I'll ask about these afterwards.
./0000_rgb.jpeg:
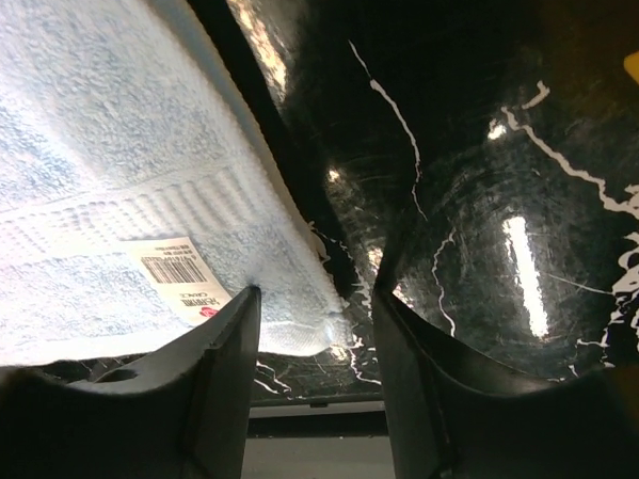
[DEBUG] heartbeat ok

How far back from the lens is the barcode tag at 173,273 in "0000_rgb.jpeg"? 15.2 cm
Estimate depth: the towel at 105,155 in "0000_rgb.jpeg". 12.1 cm
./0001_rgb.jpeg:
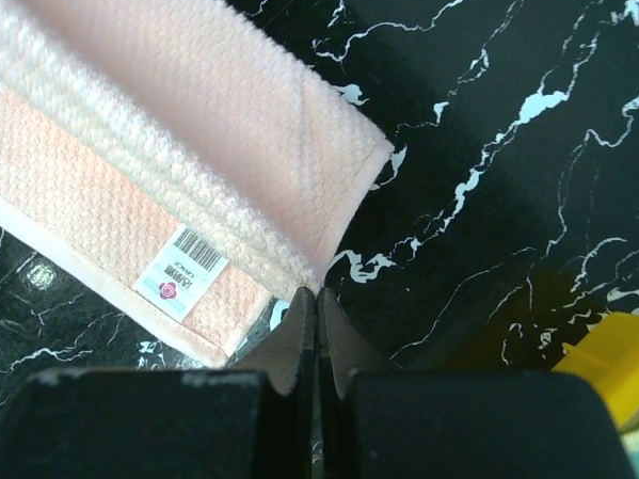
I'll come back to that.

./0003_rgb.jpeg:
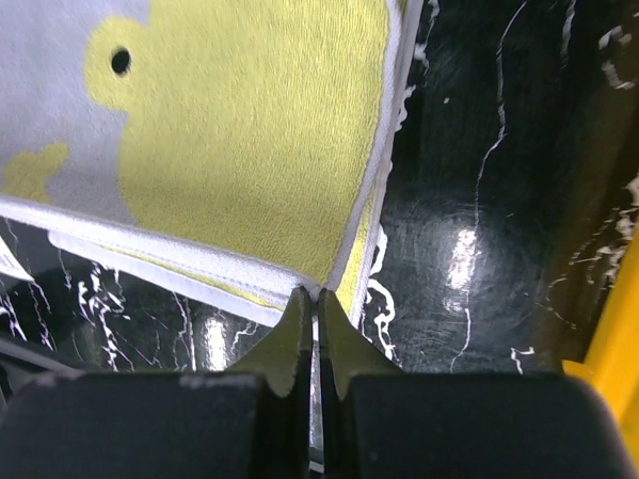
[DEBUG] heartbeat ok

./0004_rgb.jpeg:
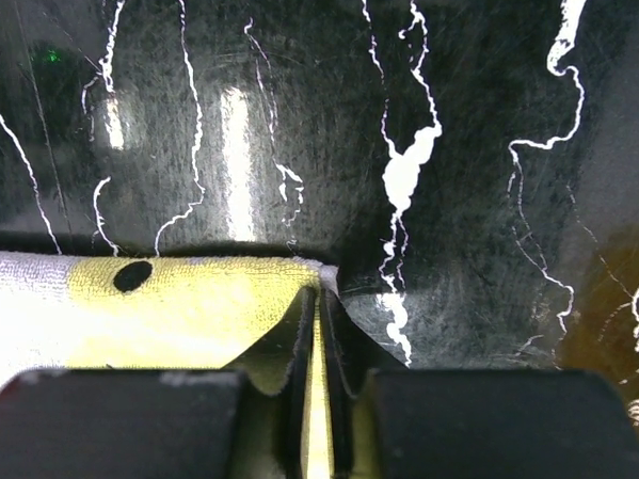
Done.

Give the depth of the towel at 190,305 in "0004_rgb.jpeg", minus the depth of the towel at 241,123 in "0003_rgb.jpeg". -4.4 cm
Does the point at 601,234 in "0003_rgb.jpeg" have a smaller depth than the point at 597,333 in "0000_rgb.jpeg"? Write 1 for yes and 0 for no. 0
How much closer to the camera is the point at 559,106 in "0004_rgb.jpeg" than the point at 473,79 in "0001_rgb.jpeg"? 10.3 cm
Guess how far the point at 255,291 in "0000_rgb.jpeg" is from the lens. 14.4 cm
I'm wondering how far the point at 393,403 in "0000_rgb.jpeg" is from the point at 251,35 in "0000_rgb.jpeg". 10.2 cm
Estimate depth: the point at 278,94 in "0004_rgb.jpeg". 12.7 cm
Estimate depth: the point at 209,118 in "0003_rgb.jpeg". 21.0 cm
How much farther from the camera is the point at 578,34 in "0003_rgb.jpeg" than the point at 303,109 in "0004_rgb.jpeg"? 3.2 cm
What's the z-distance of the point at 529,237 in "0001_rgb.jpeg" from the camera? 22.1 cm
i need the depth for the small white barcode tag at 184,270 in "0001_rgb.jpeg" 21.0 cm
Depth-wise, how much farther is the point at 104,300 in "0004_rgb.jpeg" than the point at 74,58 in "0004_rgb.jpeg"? 2.5 cm
